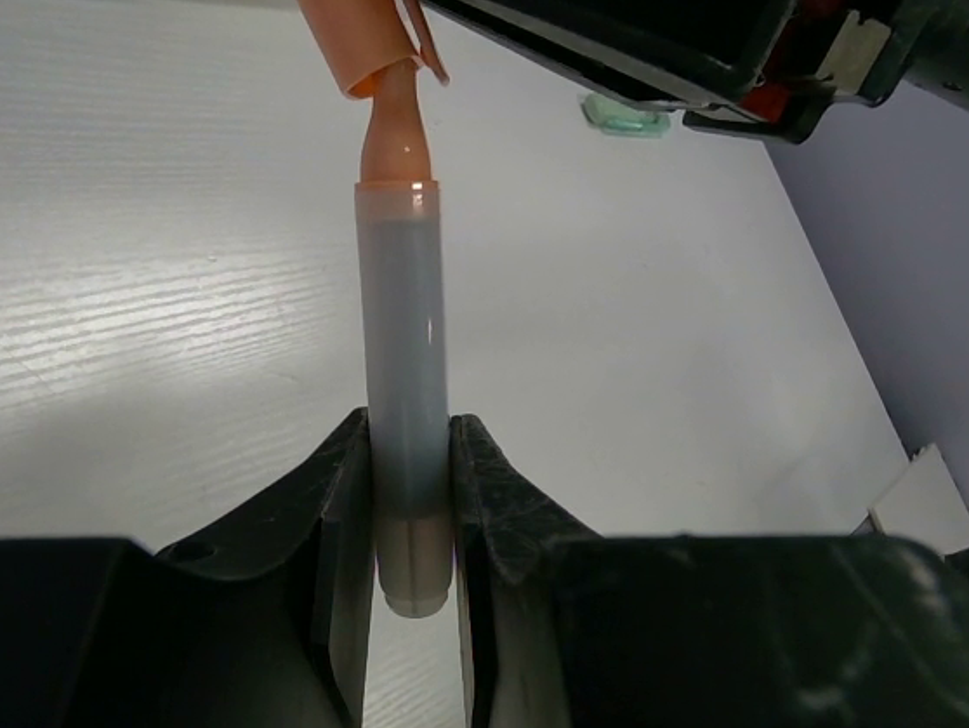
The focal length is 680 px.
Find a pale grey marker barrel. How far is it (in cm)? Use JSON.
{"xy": [396, 218], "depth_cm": 10.8}
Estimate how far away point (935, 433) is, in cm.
66.2
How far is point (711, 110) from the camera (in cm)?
11.5
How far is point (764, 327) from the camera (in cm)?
53.6
